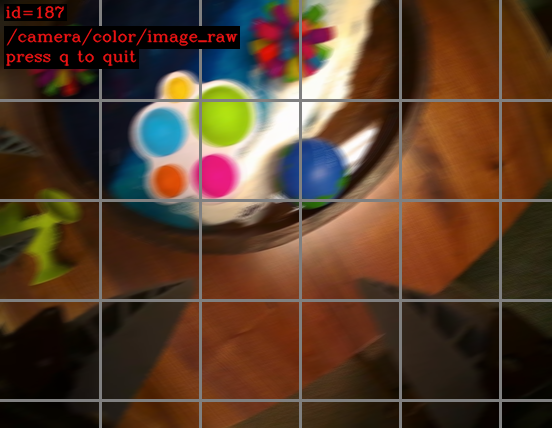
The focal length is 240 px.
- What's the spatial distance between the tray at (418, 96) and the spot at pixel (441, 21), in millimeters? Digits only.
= 169
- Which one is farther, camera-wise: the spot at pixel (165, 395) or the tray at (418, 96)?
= spot at pixel (165, 395)
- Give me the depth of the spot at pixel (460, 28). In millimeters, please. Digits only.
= 258
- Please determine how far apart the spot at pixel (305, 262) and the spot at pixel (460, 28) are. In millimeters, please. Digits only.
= 391
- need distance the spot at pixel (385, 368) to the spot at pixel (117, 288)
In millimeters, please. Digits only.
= 1426
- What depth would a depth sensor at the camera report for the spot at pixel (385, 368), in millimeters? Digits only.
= 1178
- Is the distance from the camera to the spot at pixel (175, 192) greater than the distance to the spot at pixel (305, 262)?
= nope
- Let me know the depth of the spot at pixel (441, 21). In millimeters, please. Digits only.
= 255
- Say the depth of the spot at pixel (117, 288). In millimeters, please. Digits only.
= 266
